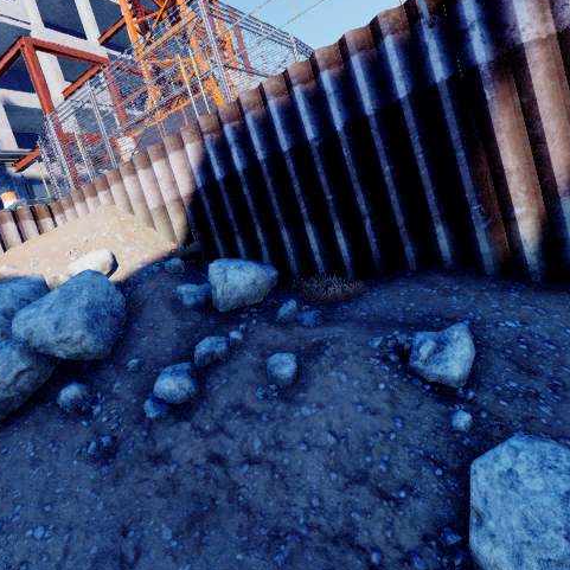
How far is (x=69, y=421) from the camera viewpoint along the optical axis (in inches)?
172

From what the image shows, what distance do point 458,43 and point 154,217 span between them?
6316 mm

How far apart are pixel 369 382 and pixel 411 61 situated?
4.62 meters

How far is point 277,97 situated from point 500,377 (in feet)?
17.4

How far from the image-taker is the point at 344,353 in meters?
4.48

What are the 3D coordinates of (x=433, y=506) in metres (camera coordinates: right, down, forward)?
(1.16, 1.77, 3.25)

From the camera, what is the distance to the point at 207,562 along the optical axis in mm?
3093

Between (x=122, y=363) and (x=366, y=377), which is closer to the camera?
(x=366, y=377)

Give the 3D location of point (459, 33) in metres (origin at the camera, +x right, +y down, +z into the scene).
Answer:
(2.32, -3.41, 5.26)

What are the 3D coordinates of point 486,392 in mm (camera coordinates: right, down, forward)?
(1896, 1020, 3888)

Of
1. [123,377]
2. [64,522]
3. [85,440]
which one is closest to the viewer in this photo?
[64,522]

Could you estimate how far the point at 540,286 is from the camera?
18.2 feet

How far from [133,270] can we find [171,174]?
2.30 meters

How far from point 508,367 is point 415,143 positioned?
334 cm

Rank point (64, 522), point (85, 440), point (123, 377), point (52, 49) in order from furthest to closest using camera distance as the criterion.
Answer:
point (52, 49) → point (123, 377) → point (85, 440) → point (64, 522)

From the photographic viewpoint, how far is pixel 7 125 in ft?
54.2

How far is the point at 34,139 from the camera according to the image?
21.6 m

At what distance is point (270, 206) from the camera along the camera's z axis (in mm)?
7089

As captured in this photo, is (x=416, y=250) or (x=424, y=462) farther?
(x=416, y=250)

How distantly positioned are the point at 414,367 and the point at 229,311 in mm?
2757

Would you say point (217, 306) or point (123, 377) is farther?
point (217, 306)

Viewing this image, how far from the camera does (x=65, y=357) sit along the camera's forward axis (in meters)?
4.87

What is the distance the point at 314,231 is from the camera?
6.81 m
